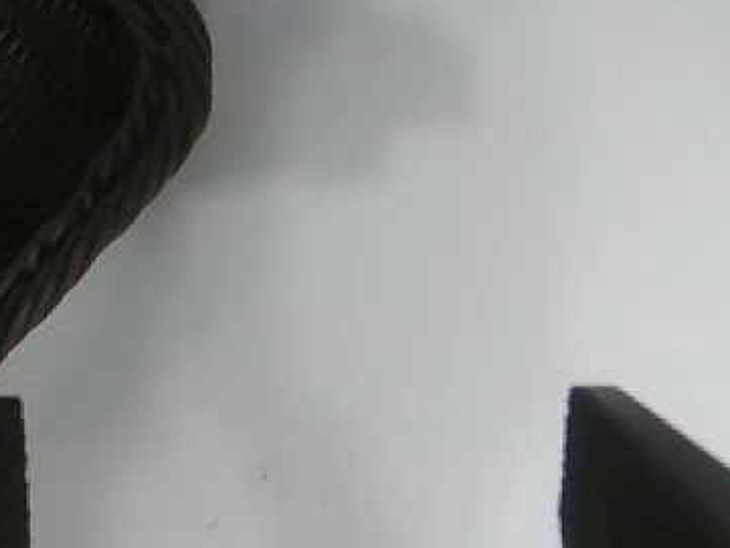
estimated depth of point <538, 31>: 303 millimetres
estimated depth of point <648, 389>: 300 millimetres
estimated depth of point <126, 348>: 321 millimetres
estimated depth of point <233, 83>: 316 millimetres
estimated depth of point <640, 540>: 104 millimetres
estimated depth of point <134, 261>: 320 millimetres
